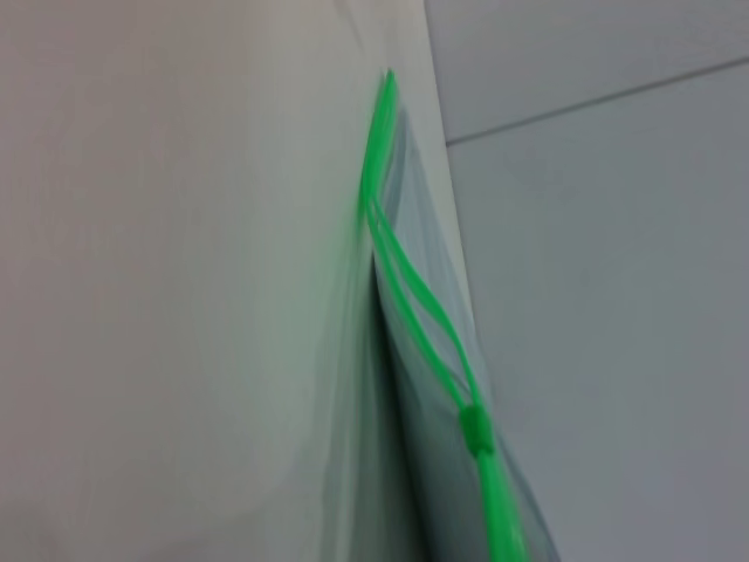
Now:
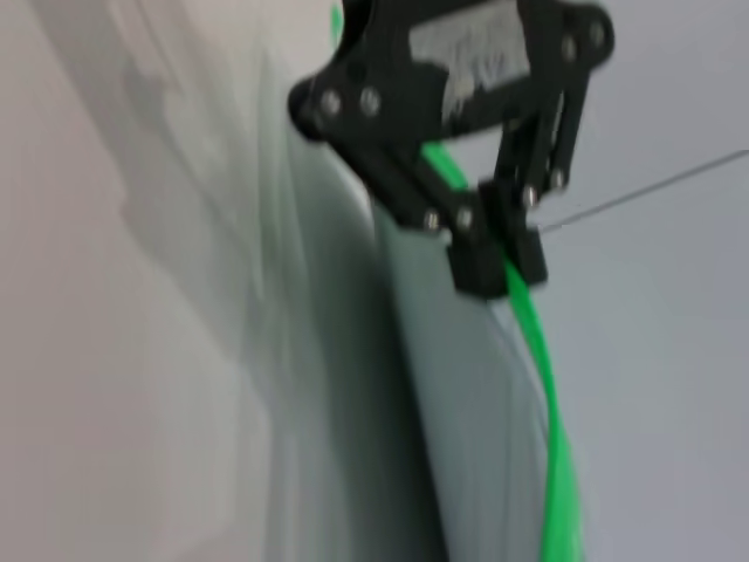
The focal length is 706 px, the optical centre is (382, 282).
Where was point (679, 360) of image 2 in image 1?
[668, 259]
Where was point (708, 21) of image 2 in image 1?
out of view
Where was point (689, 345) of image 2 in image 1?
[680, 247]
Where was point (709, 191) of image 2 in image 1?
[727, 100]
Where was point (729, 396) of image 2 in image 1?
[708, 297]
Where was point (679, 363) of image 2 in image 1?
[667, 262]
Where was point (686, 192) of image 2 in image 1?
[704, 98]
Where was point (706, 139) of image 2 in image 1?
[733, 48]
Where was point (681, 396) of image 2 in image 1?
[664, 293]
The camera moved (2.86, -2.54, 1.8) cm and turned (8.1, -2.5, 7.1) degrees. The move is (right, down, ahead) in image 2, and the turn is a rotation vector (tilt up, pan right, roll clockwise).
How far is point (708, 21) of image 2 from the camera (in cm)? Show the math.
Match in image 1: out of view, so can't triangulate
Depth by eye ~ 52.7 cm
